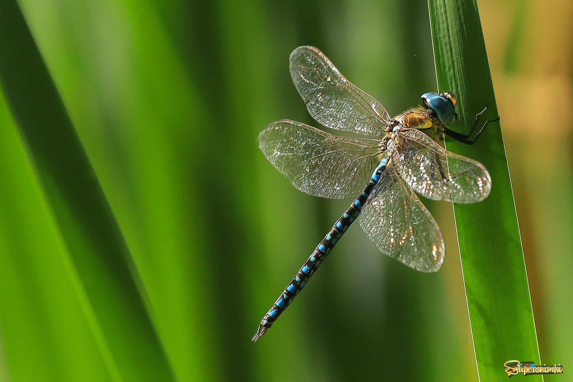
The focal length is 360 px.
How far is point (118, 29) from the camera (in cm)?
7.4
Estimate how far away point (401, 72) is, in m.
0.076
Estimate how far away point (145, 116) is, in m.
0.072
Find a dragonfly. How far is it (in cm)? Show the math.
Pixel: (372, 168)
Opposite edges: (291, 76), (443, 239)
Size in pixels = sqrt((443 - 291)^2 + (239 - 76)^2) = 223 px
True size ≈ 4.4 cm
Distance from the camera = focal length * true size / size in pixels = 360 * 4.4 / 223 = 7.1 cm
